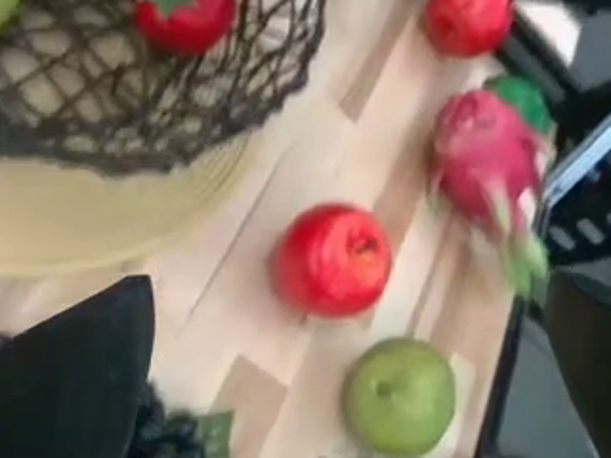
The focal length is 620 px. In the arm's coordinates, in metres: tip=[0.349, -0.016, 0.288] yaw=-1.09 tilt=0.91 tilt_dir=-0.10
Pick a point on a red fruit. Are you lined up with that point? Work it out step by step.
Red fruit: pixel (333, 256)
Where the gripper would land if it went straight down: (3, 394)
Offset right in the image ≈ 0.173 m
Offset up in the image ≈ 0.090 m
Image right, in the arm's axes = (cos(yaw), sin(yaw)) = (cos(-1.09), sin(-1.09)) = (0.462, -0.887)
Image up, in the arm's axes = (-sin(yaw), cos(yaw)) = (0.887, 0.462)
Move = offset right * image right + offset up * image up = 0.173 * (0.462, -0.887) + 0.090 * (0.887, 0.462) = (0.160, -0.112) m
Target = tip + move = (0.349, -0.016) + (0.160, -0.112) = (0.509, -0.128) m
Distance to move = sqrt(0.160^2 + (-0.112)^2) = 0.195 m
Lined up (within 0.02 m)? 0.195 >= 0.02, so no
